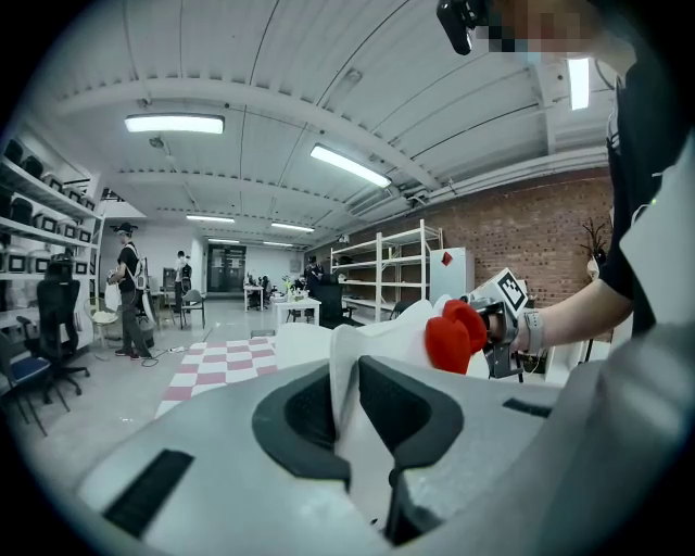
Along the camera's viewing axis, the spot at column 401, row 291 is 3.58 meters out.
The camera sees the spot at column 200, row 319 at a depth of 3.05 meters.
The spot at column 261, row 371 appears at a camera distance of 0.44 meters.
From the viewpoint of this photo, the spot at column 353, row 215 is 4.02 meters away.
Relative to the camera, the spot at column 452, row 254 sits at a depth of 2.08 meters.
From the camera's viewpoint, the closer of the spot at column 201, row 313 and the spot at column 455, row 255 is the spot at column 455, row 255.
